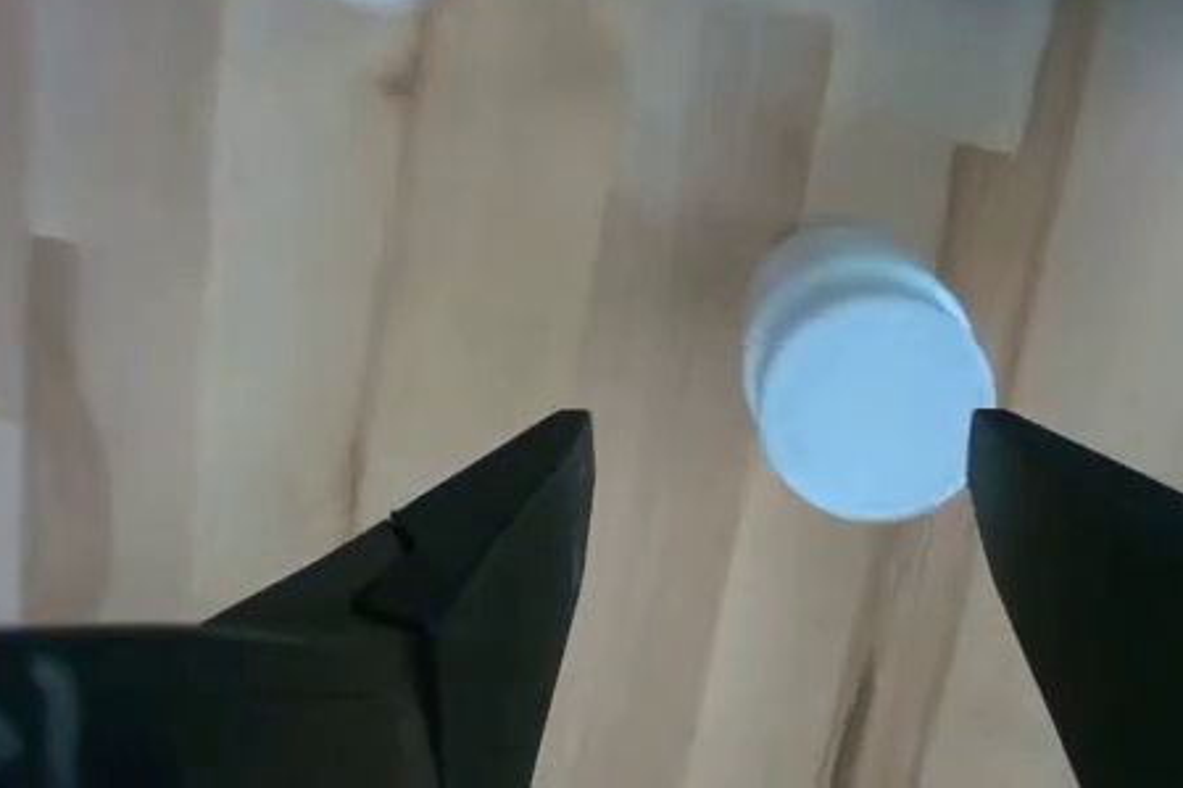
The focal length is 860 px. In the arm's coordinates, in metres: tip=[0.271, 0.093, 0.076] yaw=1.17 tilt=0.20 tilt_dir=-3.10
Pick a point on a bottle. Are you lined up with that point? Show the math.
Bottle: pixel (862, 378)
Spot straight below the gripper: (801, 415)
Gap right in the image ≈ 0.009 m
Gap up in the image ≈ 0.006 m
Image right, in the arm's axes = (cos(yaw), sin(yaw)) = (cos(1.17), sin(1.17)) = (0.390, 0.921)
Image up, in the arm's axes = (-sin(yaw), cos(yaw)) = (-0.921, 0.390)
Move = gap right × image right + gap up × image up = 0.009 × (0.390, 0.921) + 0.006 × (-0.921, 0.390) = (-0.002, 0.011) m
Target = tip + move = (0.271, 0.093) + (-0.002, 0.011) = (0.269, 0.104) m
Length of the move = √((-0.002)² + 0.011²) = 0.011 m
Lined up (within 0.02 m)? 0.011 < 0.02, so yes
